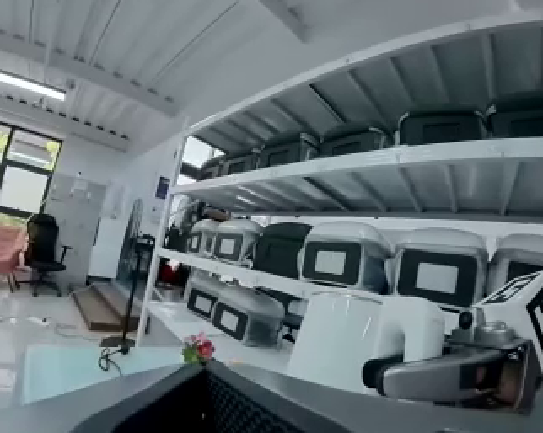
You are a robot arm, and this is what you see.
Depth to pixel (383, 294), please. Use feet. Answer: Maybe 2.9 ft.
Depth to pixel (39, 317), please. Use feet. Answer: Maybe 5.9 ft.
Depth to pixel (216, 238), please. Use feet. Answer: Maybe 4.7 ft.
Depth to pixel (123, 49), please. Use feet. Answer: Maybe 6.7 ft.
